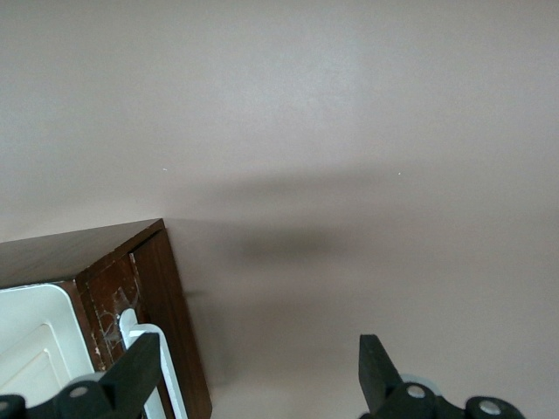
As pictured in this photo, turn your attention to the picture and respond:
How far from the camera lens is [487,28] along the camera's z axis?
416 millimetres

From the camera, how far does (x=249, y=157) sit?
0.471 meters

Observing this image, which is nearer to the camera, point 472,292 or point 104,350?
point 104,350

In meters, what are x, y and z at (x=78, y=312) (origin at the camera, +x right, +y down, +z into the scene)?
(-0.183, 0.088, 0.302)

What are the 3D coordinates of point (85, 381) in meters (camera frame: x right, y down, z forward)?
(-0.064, 0.054, 0.108)

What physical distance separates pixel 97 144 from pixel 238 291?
0.297 m

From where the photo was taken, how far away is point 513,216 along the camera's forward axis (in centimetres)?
48.0

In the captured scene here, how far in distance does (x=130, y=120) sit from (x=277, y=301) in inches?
13.40

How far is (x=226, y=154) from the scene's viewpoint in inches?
18.54

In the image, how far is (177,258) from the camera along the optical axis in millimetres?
517

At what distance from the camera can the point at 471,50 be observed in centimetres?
42.3

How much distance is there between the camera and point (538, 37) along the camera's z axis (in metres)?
0.417

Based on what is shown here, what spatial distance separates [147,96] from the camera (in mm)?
453

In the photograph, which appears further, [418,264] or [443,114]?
[418,264]

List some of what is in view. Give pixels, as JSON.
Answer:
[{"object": "white handle", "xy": [167, 376]}]

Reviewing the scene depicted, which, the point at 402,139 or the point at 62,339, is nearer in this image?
the point at 62,339

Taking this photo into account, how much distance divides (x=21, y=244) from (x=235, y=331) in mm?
335

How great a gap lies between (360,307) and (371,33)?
38.8cm
